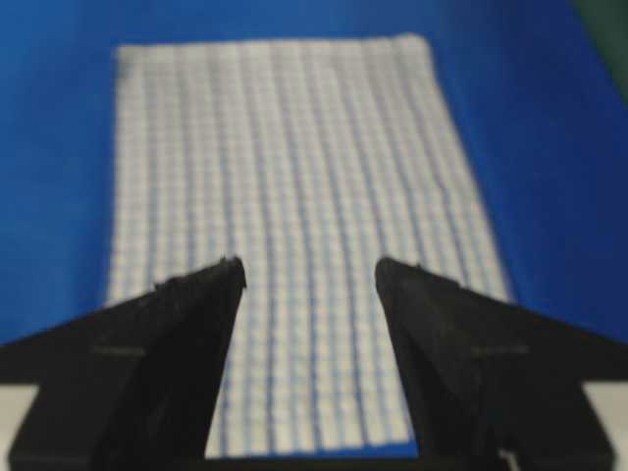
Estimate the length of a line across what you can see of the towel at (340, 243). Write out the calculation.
Real span ≈ 26.9 cm
Endpoints: (112, 254), (492, 237)
Apparent span = sqrt((492 - 112)^2 + (254 - 237)^2) = 380 px
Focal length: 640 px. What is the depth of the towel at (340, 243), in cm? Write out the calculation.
Distance = focal length * real span / apparent span = 640 * 26.9 / 380 = 45.3 cm
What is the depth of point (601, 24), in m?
0.62
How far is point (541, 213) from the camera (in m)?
0.48
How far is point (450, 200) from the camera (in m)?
0.48
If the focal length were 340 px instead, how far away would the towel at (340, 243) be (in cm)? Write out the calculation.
Distance = focal length * real span / apparent span = 340 * 26.9 / 380 = 24.1 cm
